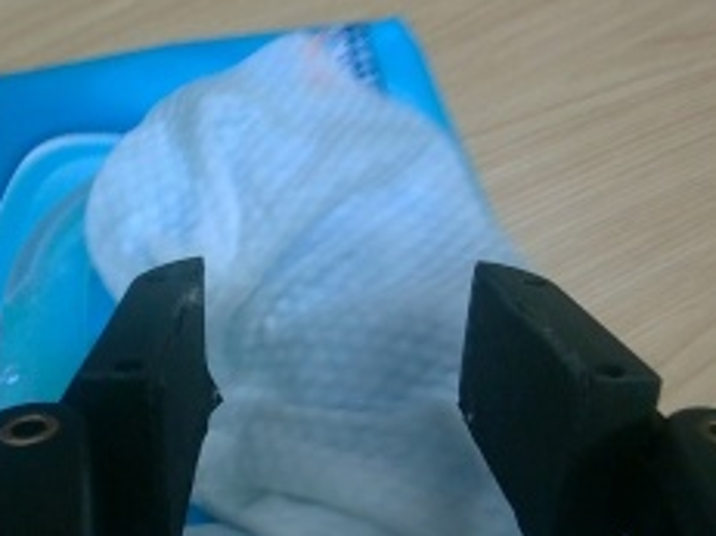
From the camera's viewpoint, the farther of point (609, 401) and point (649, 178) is point (649, 178).
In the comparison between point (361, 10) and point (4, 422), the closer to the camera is point (4, 422).
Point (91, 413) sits 7.0 cm from the camera.
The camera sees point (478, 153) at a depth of 24.0 cm.
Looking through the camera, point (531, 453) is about 8.5 cm away.
